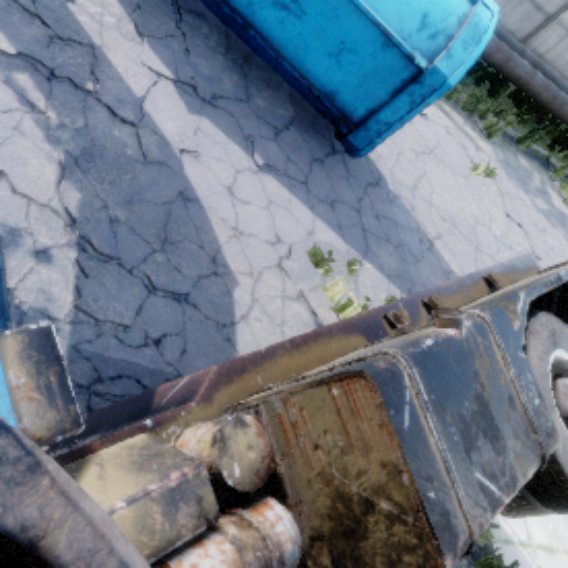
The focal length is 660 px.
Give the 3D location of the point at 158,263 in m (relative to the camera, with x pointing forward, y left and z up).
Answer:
(6.44, 1.25, 0.22)

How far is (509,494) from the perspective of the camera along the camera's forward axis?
2970 mm

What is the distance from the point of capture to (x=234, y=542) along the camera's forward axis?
2.53m

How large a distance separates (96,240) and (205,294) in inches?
50.0

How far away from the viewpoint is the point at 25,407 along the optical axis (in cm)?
182

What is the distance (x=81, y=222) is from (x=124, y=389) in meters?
1.60

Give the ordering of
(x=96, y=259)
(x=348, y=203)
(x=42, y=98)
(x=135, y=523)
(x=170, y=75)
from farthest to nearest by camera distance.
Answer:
(x=348, y=203) > (x=170, y=75) > (x=42, y=98) > (x=96, y=259) > (x=135, y=523)

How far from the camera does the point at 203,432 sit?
2.74 m

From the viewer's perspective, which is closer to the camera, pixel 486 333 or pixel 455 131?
pixel 486 333

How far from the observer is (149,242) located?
6.50 meters

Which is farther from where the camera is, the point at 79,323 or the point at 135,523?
the point at 79,323

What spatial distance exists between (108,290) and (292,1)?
15.7 ft

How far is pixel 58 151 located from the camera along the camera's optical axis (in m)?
6.27

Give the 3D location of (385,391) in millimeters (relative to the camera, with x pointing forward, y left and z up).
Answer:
(2540, -374, -394)

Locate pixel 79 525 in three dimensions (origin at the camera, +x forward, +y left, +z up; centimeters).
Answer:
(159, 49, -57)

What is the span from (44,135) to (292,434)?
464cm

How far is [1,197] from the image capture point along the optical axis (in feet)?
18.3

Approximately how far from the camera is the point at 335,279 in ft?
25.8

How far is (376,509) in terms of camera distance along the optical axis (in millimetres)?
2649

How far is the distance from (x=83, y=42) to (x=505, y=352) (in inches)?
237

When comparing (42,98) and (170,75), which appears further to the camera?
(170,75)

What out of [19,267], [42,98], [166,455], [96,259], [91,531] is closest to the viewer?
[91,531]

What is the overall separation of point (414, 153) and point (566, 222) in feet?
19.4
